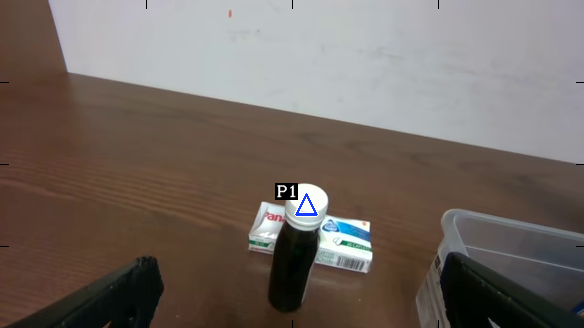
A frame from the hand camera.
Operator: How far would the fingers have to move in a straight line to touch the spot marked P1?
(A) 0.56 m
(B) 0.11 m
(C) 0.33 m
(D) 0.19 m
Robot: B
